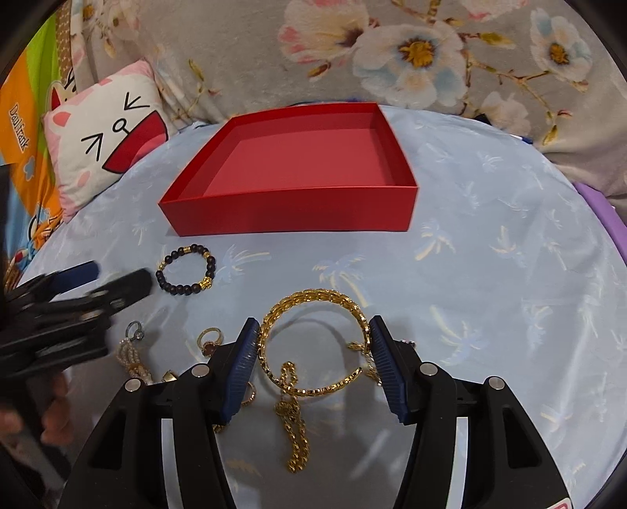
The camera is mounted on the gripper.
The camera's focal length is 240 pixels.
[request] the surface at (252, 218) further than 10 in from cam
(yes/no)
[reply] no
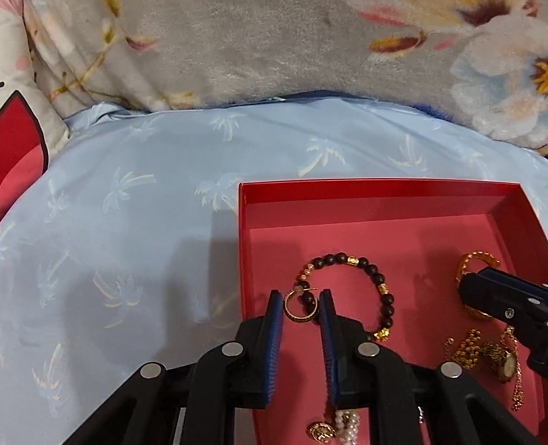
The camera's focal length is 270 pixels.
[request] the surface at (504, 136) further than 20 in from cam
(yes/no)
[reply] no
